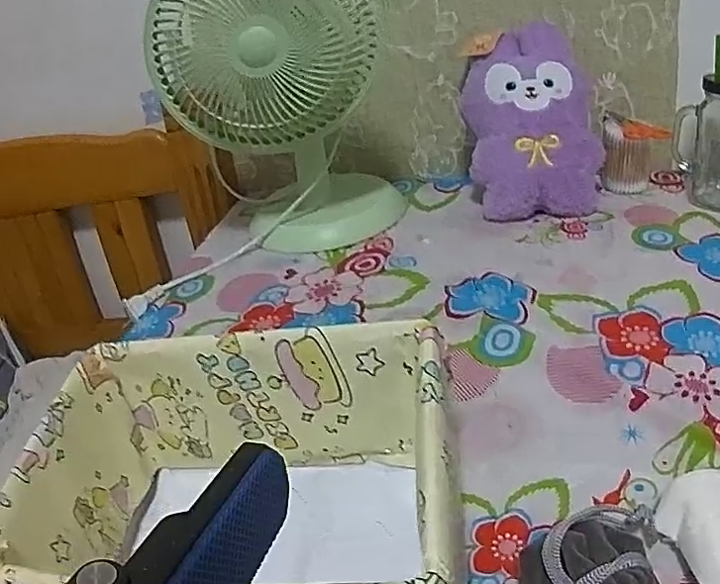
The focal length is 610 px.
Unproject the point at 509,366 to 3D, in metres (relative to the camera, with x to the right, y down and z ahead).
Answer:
(0.100, 0.051, 0.402)

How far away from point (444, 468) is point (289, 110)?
0.380 meters

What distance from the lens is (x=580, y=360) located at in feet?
1.281

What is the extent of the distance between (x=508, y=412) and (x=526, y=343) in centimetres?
7.2

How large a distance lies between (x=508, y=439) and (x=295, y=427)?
12.4 cm

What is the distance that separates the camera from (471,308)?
47.1 cm

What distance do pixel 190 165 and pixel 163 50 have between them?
0.829 feet

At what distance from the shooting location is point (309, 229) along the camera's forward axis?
0.612m

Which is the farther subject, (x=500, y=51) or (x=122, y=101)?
(x=122, y=101)

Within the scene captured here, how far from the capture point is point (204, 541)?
0.087 m

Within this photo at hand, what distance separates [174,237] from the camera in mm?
843

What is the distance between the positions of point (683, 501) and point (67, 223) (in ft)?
2.888

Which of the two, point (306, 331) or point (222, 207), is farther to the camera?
point (222, 207)

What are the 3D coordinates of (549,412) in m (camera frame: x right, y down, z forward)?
(0.114, 0.075, 0.357)

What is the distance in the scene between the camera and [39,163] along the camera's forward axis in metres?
0.788

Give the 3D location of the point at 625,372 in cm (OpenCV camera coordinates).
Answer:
(17.3, 5.5, 37.2)

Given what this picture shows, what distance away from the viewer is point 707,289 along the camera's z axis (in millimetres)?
436

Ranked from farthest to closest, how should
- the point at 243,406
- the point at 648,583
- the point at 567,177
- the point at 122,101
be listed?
1. the point at 122,101
2. the point at 567,177
3. the point at 243,406
4. the point at 648,583

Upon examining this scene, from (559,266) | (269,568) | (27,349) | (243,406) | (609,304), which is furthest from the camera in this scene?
(27,349)

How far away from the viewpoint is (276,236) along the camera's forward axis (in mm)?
625

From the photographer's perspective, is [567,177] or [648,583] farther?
[567,177]

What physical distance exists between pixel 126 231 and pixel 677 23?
766mm

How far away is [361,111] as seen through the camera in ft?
2.369
